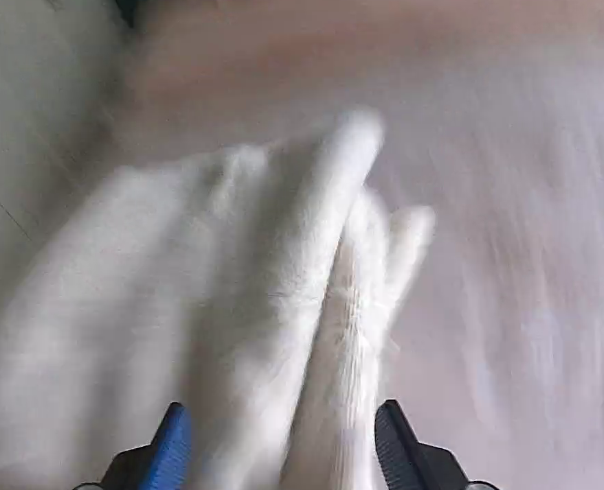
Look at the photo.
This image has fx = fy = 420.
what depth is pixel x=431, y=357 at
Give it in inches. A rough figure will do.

11

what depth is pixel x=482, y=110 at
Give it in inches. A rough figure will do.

20

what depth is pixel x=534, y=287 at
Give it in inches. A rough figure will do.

12

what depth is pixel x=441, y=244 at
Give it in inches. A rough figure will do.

14

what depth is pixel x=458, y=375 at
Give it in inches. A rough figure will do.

10

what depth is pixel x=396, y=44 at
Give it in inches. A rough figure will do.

30

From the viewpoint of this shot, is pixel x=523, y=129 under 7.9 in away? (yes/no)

No.

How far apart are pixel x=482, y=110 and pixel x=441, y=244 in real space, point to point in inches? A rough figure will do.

11

